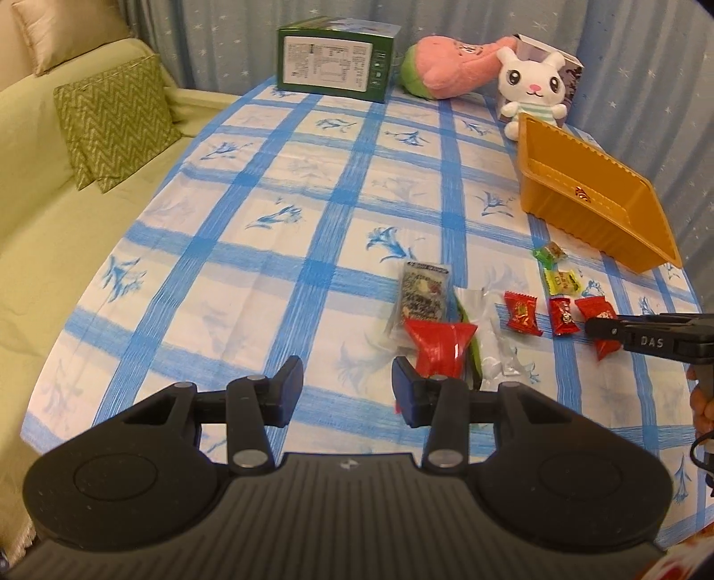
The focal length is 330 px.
**Question:** From the green box seen at (335, 58), how far is the blue checked tablecloth seen at (277, 214), in mm?
**Answer:** 349

**Question:** How far away from the viewer does the red packet seen at (440, 348) sit, in mm?
**Answer:** 208

**Question:** Can you measure the white bunny plush seen at (533, 85) to the red packet seen at (440, 348), in mm?
**Answer:** 496

**Question:** From where the camera is, is the green box seen at (335, 58) the more distant one compared to the blue checked tablecloth seen at (277, 214)? (Y/N)
**Answer:** Y

**Question:** what is distance of point (583, 109) to the camera
Report lengths in mm.
**Answer:** 630

**Question:** how far between point (583, 109) and point (205, 340)
Report lengths in mm.
**Answer:** 969

**Question:** Which is the closer of the two, the white bunny plush seen at (533, 85) or the pink plush seen at (446, 67)?
**Answer:** white bunny plush

**Question:** Tell me the distance from the camera to point (205, 340). Report lengths in mm.
**Answer:** 237

